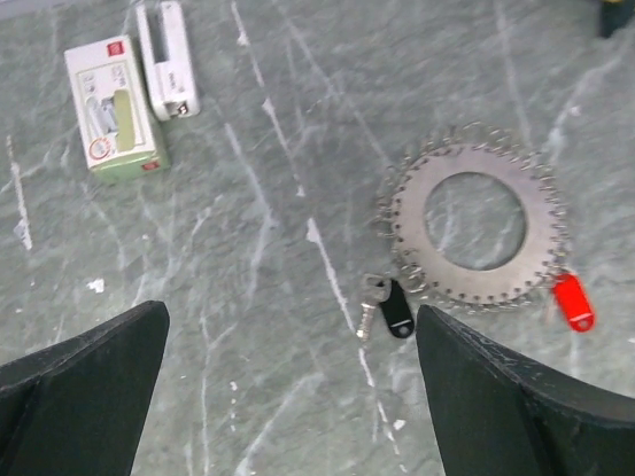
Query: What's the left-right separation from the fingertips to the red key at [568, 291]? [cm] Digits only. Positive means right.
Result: +20.6
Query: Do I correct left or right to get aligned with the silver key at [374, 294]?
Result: right
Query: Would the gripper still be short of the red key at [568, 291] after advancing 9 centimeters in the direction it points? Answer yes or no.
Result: Yes
